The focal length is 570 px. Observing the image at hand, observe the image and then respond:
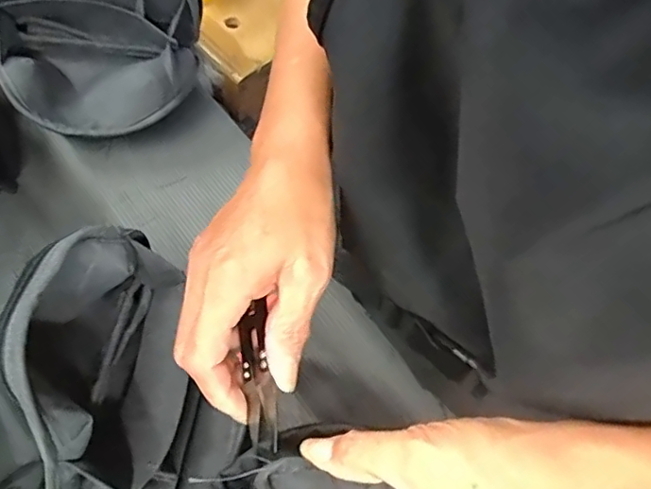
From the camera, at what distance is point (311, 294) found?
0.845 ft

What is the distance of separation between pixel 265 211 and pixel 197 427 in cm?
16.7

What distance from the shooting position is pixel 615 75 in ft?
0.460

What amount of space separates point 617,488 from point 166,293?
25.1 centimetres

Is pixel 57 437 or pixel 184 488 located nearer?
pixel 57 437

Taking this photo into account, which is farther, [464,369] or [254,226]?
[464,369]

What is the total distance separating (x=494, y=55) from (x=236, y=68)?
714 mm

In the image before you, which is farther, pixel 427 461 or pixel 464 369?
pixel 464 369

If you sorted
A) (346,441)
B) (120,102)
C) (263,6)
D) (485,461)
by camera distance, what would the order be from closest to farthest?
1. (485,461)
2. (346,441)
3. (120,102)
4. (263,6)

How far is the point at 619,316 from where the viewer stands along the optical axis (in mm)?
191

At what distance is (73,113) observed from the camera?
1.427ft

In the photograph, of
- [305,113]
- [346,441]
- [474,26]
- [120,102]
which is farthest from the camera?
[120,102]

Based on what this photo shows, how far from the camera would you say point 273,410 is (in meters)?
0.267

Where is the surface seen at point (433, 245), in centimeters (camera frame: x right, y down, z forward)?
(4.9, 0.0, 27.6)

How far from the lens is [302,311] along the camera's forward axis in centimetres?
25.8

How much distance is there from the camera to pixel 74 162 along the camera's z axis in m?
0.457

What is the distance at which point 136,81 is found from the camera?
0.426m

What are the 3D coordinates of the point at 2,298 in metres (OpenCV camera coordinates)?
(-0.245, 0.041, 0.399)

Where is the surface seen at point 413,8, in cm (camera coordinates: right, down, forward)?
(2.9, -8.1, 19.9)

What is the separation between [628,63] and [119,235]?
0.260m

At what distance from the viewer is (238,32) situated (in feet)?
2.856

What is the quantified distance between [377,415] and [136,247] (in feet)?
0.660

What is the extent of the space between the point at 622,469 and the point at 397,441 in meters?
0.079
